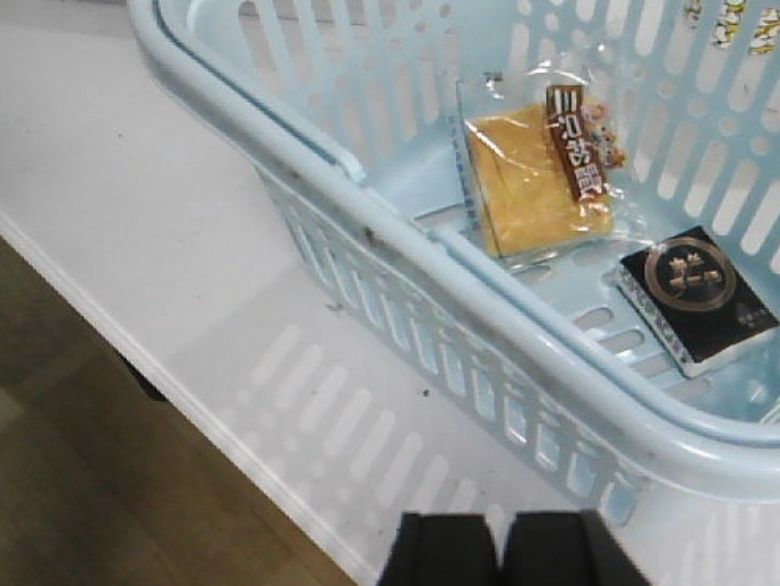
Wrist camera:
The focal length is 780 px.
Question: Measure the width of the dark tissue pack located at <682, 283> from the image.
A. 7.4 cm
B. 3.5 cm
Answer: A.

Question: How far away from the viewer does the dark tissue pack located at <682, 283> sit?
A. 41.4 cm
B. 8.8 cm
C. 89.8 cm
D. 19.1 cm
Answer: A.

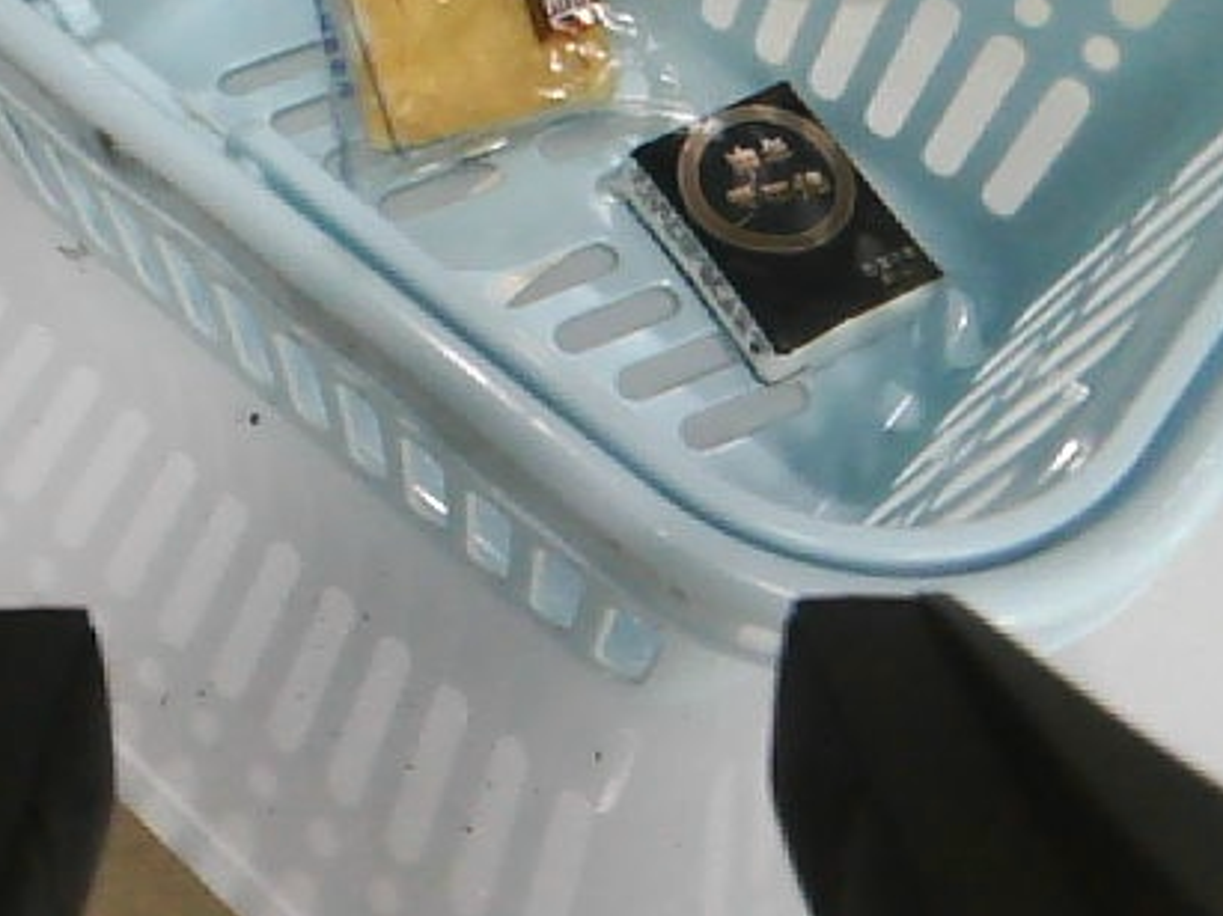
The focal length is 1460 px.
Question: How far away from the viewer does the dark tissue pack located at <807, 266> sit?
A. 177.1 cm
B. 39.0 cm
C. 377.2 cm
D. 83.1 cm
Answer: B.

